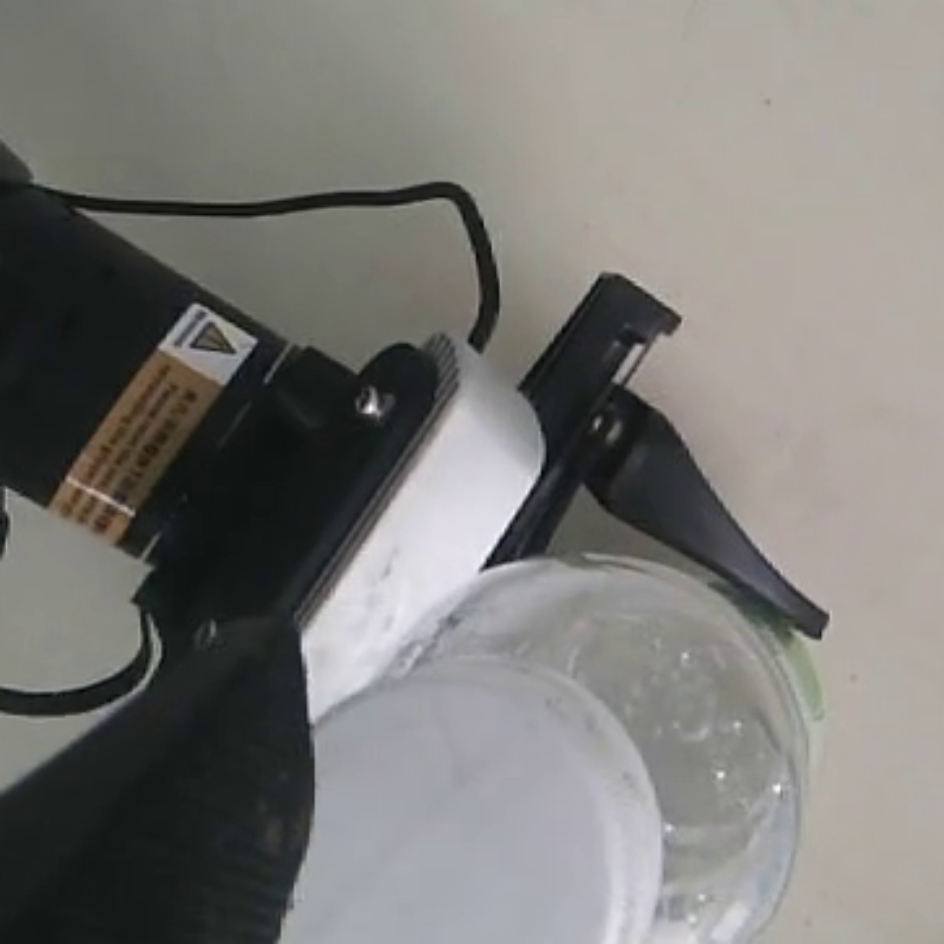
### how much do we shift the wrist sideways to center the fingers on the label at 162,404
No need to be exact.
Left by 10 cm.

### Tell me whether the jaws would still fall short of the label at 162,404 once pushed 8.5 cm along their axis. Reply YES or NO.
YES.

